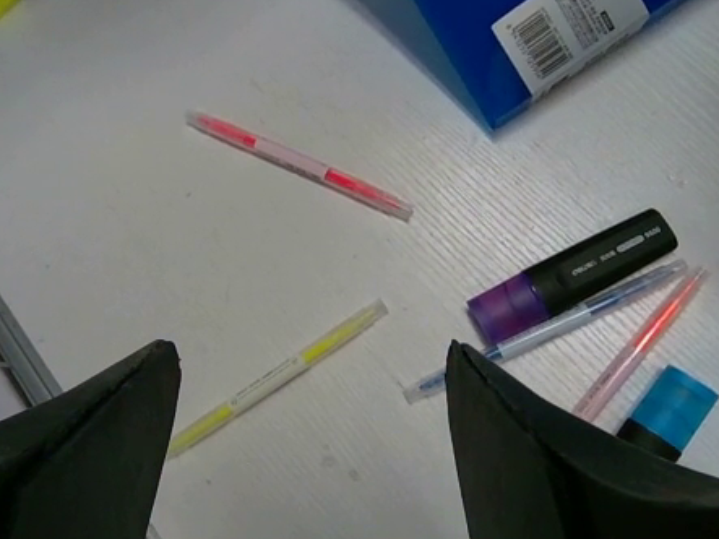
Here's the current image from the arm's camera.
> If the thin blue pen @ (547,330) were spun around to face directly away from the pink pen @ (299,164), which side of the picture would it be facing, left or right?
right
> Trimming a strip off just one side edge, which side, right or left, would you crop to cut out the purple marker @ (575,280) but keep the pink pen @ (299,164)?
right
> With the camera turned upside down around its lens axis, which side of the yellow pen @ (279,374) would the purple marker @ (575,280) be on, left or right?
left
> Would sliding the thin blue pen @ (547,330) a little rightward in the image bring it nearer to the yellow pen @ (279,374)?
no
